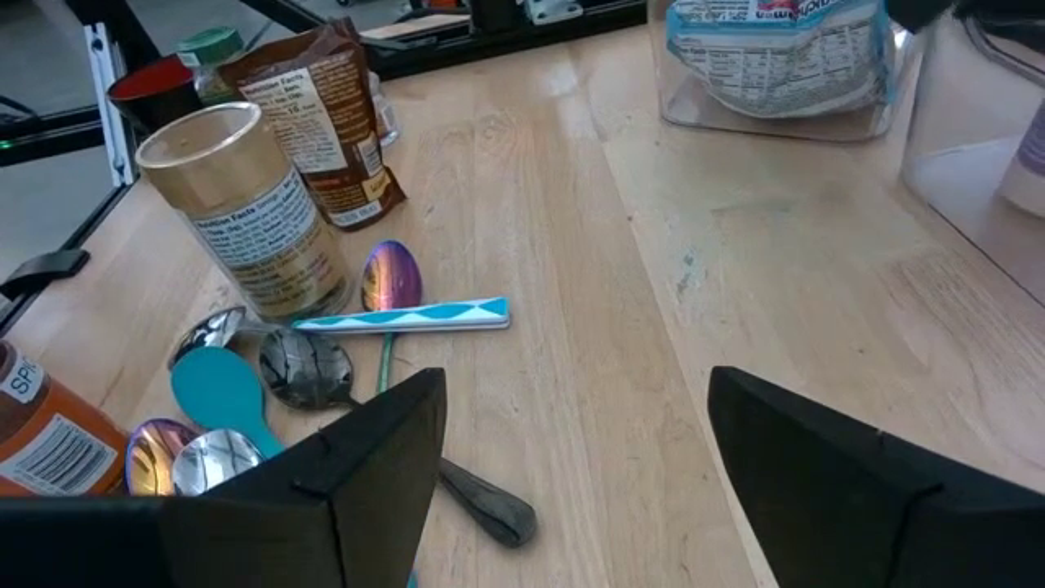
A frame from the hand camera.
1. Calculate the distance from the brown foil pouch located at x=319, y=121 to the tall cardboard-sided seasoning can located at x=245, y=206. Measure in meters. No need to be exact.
Looks like 0.09 m.
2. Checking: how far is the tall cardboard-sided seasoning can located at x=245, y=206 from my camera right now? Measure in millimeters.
I'd say 244 mm.
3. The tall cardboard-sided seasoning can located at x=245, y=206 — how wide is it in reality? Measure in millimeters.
The tall cardboard-sided seasoning can located at x=245, y=206: about 56 mm.
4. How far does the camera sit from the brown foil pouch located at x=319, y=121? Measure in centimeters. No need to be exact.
About 31 cm from the camera.
